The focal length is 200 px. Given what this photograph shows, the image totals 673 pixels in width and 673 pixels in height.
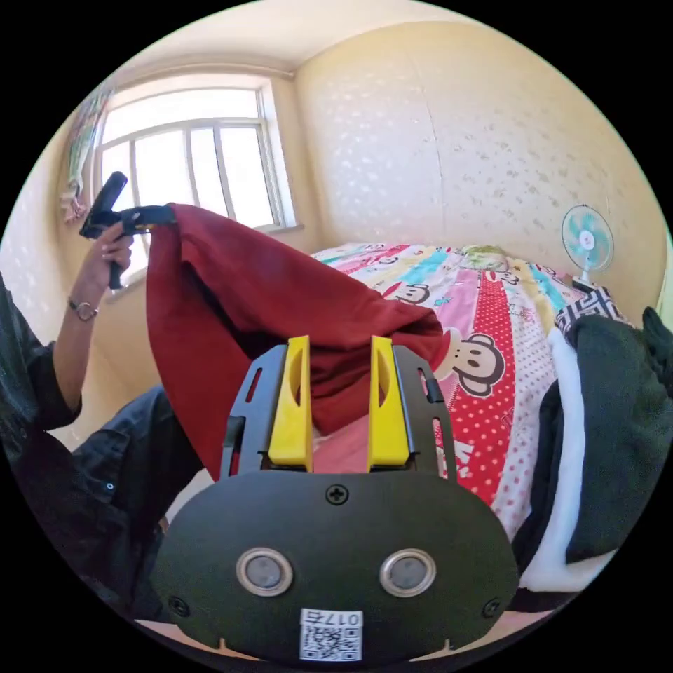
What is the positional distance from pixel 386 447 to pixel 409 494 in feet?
0.066

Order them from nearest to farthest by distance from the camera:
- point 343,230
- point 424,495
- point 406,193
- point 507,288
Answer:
point 424,495
point 507,288
point 406,193
point 343,230

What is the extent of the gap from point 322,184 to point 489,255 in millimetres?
1737

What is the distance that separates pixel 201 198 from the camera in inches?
48.69

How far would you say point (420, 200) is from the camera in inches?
47.07

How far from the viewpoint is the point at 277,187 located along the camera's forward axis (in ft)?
5.480

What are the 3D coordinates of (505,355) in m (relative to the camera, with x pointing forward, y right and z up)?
(0.319, 0.349, -0.027)

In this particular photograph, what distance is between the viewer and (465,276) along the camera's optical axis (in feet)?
2.466

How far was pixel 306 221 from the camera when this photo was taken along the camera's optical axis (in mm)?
1849

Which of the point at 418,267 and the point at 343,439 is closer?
the point at 343,439

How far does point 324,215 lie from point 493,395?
7.213 feet

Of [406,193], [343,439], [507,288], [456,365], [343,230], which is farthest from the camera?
[343,230]

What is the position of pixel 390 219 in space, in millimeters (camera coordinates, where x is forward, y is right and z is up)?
(1444, 454, 1047)

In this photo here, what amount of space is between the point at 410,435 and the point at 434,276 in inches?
34.52

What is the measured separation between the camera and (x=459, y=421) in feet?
0.761

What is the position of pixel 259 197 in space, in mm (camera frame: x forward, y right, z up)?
(1647, -817, 1529)

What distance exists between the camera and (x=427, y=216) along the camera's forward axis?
1229 millimetres

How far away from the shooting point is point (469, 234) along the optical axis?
1093mm

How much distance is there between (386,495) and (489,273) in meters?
1.085

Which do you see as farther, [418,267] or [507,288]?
[418,267]

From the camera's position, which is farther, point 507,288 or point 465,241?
point 465,241

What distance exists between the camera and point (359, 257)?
119.6 centimetres

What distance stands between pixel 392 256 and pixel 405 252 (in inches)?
6.88
